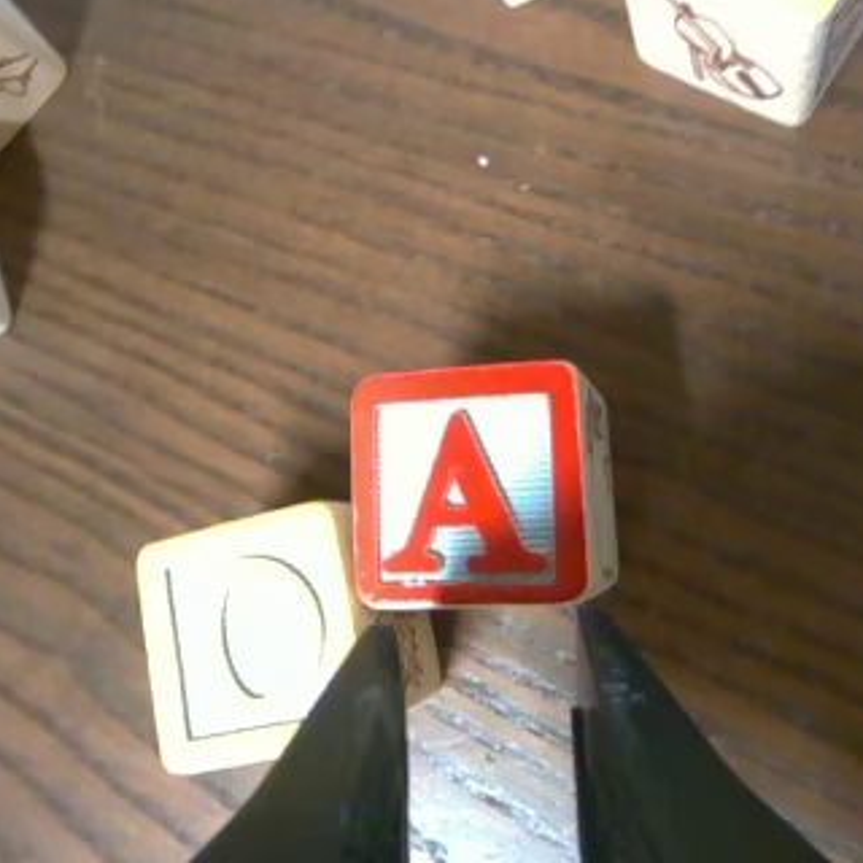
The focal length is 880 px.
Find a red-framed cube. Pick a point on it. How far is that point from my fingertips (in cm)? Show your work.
Where the fingertips would meet: at (458, 694), depth ≈ 9.5 cm
Red-framed cube: at (478, 440), depth ≈ 10.8 cm
Ahead = object depth − fingertip depth = 10.8 − 9.5 = 1.3 cm
Right of the fingertips ≈ 0.2 cm
Down from the fingertips ≈ -2.7 cm
Total distance = √(ahead² + right² + down²) = √(1.3² + 0.2² + (-2.7)²) = 3.0 cm
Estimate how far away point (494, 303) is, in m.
0.143
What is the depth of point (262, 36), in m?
0.165
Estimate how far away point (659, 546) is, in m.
0.129
